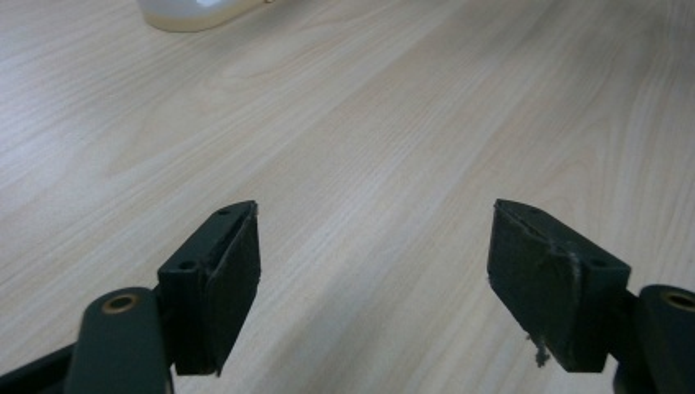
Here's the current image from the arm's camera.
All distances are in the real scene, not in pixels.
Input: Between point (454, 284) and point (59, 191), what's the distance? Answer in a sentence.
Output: The estimated distance from point (59, 191) to point (454, 284) is 17.9 centimetres.
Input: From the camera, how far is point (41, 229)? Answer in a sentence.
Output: The distance between the camera and point (41, 229) comes out to 14.8 centimetres.
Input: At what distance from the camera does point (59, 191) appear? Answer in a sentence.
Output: The z-distance from the camera to point (59, 191) is 15.9 centimetres.
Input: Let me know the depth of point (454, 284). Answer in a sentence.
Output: Along the camera's viewing axis, point (454, 284) is 14.5 centimetres out.
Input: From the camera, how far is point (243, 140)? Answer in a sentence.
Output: Point (243, 140) has a depth from the camera of 18.5 centimetres.
